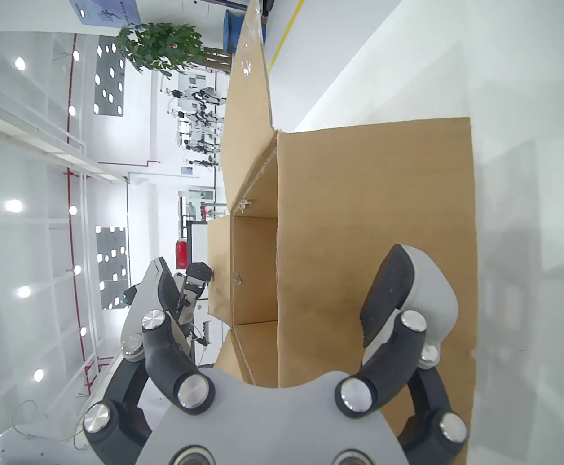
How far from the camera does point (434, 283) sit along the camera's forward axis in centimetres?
7.4

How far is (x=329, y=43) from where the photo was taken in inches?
58.31

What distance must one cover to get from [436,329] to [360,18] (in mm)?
1746

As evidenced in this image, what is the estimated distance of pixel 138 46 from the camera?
7.526 feet

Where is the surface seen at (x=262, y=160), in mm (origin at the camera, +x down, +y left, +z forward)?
(-67, 20, 211)

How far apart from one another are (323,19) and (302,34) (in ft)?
1.21

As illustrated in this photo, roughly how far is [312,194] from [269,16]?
3.91 metres

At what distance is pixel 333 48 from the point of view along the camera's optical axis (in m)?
1.44

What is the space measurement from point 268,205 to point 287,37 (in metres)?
2.74

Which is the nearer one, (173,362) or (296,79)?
(173,362)

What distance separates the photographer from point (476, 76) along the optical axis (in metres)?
0.17

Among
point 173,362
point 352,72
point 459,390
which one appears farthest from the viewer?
point 352,72

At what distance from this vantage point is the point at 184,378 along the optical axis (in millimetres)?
62

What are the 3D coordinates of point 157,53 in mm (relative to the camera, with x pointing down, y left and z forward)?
(-2079, 1449, 2386)

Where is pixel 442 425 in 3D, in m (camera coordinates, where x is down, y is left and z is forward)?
(0.058, -0.048, 0.063)

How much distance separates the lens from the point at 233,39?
2.73m

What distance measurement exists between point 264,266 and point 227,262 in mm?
74

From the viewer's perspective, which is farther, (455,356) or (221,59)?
(221,59)

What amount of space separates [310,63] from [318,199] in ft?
6.83

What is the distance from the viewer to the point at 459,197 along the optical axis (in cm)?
13.6

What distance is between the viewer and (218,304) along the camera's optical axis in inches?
19.17

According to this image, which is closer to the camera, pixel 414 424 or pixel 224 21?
pixel 414 424

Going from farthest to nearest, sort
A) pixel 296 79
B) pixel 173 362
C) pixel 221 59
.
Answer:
pixel 221 59 → pixel 296 79 → pixel 173 362
